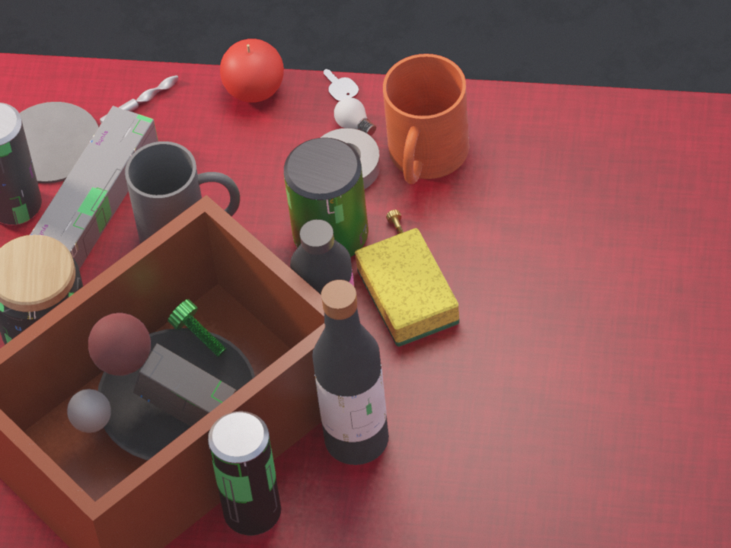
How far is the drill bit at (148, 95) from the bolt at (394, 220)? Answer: About 0.30 metres
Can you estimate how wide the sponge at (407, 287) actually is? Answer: About 0.07 metres
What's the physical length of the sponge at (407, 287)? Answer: About 0.10 metres
